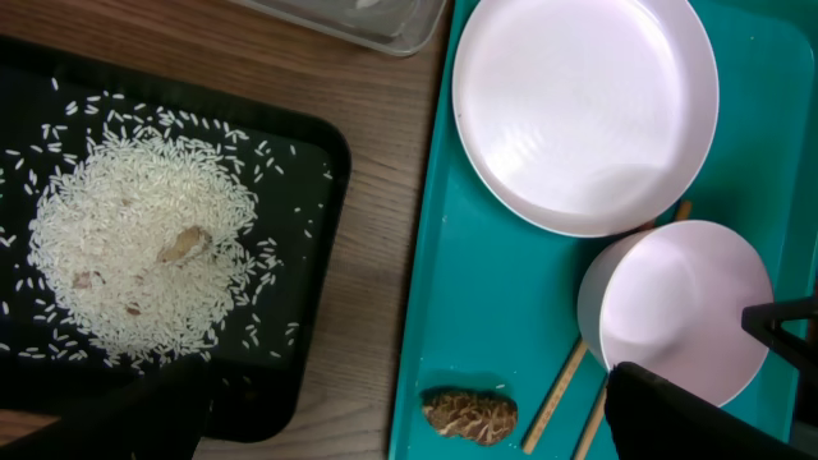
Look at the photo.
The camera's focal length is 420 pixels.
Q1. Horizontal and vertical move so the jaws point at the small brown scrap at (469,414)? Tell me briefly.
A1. 38mm to the right and 146mm down.

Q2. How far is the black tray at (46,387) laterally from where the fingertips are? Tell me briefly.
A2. 212mm to the left, more or less.

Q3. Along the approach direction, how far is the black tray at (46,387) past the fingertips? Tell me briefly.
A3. That'd be 104mm.

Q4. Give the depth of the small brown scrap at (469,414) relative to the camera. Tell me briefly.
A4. The small brown scrap at (469,414) sits about 261mm away.

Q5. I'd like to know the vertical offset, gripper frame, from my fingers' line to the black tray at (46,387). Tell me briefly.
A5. About 116mm down.

